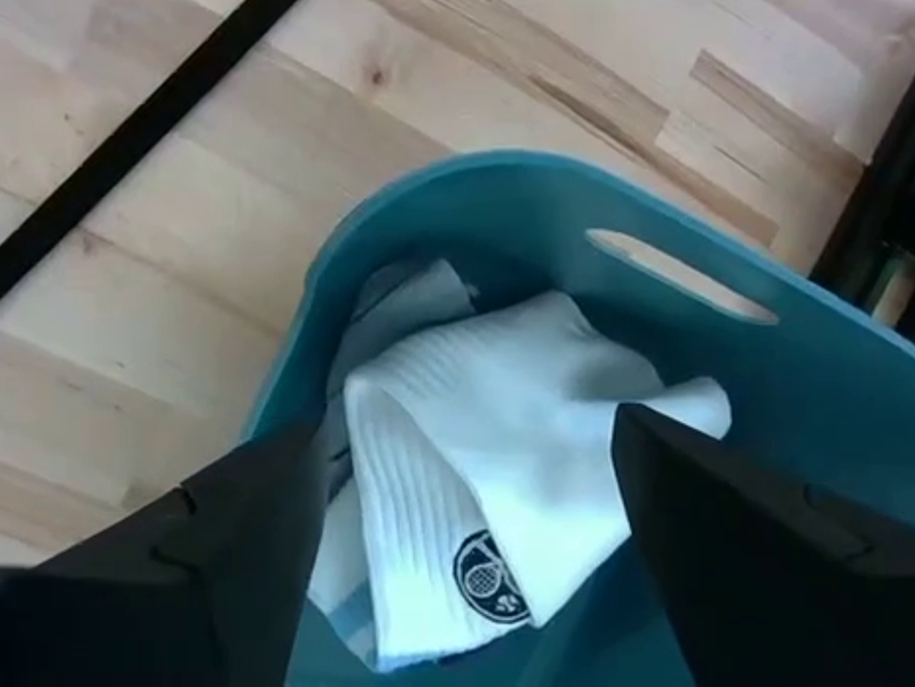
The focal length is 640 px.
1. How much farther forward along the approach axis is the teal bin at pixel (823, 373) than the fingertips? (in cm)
7.4
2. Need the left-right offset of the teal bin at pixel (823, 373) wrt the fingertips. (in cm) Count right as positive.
+10.6
